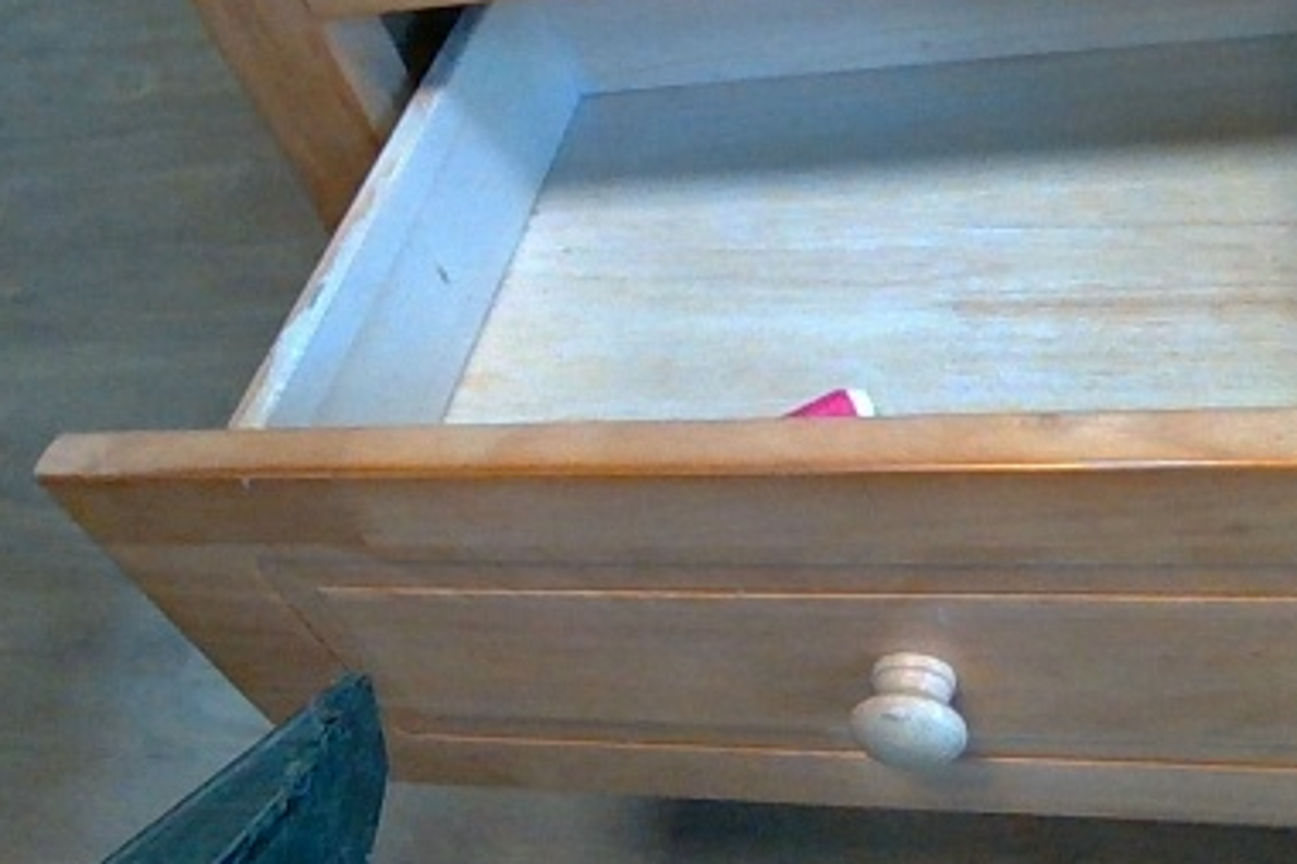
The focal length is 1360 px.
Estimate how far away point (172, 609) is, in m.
0.330
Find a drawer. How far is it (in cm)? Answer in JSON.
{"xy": [1285, 295], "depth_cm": 39.9}
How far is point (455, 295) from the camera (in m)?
0.440
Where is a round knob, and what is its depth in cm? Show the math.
Pixel: (913, 729)
Endpoints: (907, 653), (907, 766)
Apparent size = 766 - 653 = 113 px
Actual size ≈ 2.4 cm
Distance = focal length · actual size / apparent size = 1360 · 2.4 / 113 = 28.9 cm
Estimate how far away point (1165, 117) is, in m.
0.462
